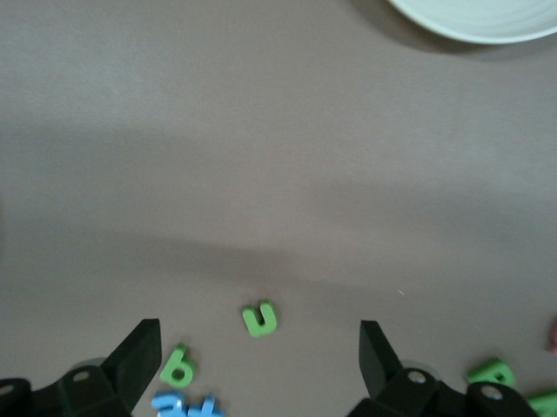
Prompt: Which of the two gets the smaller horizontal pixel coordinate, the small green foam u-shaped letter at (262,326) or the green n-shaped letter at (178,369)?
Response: The green n-shaped letter.

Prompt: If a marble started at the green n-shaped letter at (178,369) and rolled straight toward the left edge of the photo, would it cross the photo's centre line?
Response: No.

